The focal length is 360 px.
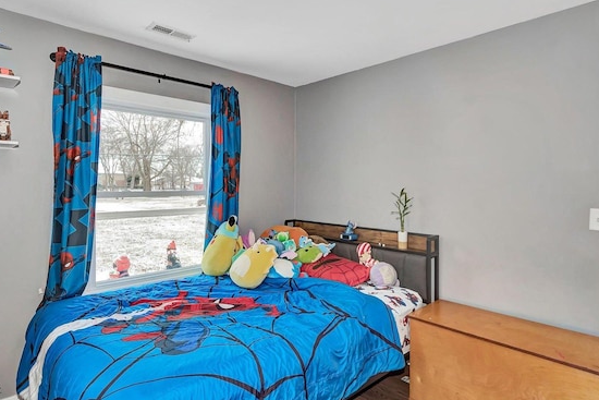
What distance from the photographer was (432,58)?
279 cm

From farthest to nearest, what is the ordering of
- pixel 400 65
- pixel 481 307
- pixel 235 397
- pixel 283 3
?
pixel 400 65
pixel 481 307
pixel 283 3
pixel 235 397

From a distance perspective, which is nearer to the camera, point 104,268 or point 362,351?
point 362,351

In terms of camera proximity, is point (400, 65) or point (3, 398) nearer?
point (3, 398)

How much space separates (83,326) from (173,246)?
1276 mm

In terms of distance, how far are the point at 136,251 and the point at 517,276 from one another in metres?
2.85

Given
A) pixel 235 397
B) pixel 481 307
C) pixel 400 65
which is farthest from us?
pixel 400 65

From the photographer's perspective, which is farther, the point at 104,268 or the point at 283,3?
the point at 104,268

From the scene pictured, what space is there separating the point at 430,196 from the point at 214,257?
1.77 meters

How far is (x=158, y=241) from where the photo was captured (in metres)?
3.16

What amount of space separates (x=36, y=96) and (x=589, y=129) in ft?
11.4

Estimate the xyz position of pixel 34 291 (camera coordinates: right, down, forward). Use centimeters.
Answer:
(-174, 60, 246)

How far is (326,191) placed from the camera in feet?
12.1

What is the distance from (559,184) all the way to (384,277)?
4.30 feet

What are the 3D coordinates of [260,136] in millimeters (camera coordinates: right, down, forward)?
(-390, -644, 3686)

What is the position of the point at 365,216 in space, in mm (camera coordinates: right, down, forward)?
(610, 148, 3337)

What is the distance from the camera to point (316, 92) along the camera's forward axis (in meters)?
3.76

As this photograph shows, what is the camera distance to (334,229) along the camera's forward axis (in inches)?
141

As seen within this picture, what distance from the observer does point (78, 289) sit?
2.53m

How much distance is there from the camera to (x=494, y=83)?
2.46m

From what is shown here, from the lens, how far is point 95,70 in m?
2.57

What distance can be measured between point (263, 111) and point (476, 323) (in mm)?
2654

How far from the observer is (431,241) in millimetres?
2725
